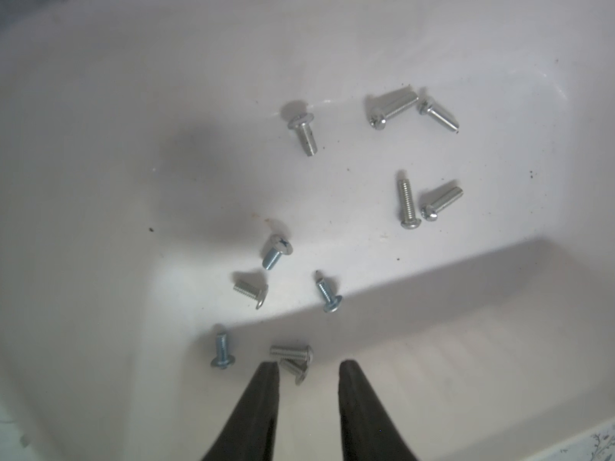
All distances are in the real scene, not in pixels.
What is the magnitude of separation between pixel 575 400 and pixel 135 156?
0.21 m

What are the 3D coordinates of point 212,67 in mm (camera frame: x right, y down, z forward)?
(-34, -55, 94)

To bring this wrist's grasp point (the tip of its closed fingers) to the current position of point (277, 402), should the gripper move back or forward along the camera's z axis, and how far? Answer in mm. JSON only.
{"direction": "back", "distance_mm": 21}

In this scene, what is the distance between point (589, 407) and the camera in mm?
113

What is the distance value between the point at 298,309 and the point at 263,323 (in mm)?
18

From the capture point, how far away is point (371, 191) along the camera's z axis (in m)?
0.12

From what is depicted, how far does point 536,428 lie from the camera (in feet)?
0.36

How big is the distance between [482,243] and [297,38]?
13.0cm

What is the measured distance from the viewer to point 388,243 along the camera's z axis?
128mm

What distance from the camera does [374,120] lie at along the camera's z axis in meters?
0.11

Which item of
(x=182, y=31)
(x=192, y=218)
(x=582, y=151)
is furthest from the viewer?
(x=582, y=151)

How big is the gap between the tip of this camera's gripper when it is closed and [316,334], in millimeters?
39

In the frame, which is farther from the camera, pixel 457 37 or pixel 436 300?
pixel 436 300

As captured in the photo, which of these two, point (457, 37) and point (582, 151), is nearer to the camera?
point (457, 37)

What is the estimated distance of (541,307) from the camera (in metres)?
0.15

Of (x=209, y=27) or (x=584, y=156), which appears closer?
(x=209, y=27)

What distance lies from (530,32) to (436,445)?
173 mm

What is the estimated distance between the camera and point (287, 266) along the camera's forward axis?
12.2 cm

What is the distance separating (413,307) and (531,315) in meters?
0.07

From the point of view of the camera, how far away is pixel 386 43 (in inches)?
3.96

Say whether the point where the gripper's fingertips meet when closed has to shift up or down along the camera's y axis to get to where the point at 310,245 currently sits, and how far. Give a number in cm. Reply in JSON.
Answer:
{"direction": "up", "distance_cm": 4.3}

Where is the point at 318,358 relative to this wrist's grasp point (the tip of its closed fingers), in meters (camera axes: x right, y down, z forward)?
(0.004, 0.014, 0.042)

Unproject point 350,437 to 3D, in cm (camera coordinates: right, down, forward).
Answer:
(1.1, 4.9, 6.5)

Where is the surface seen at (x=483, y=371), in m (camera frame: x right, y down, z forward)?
(0.093, 0.070, 0.135)

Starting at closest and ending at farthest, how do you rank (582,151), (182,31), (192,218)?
(182,31) < (192,218) < (582,151)

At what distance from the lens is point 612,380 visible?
0.381ft

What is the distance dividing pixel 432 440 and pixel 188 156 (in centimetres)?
15.5
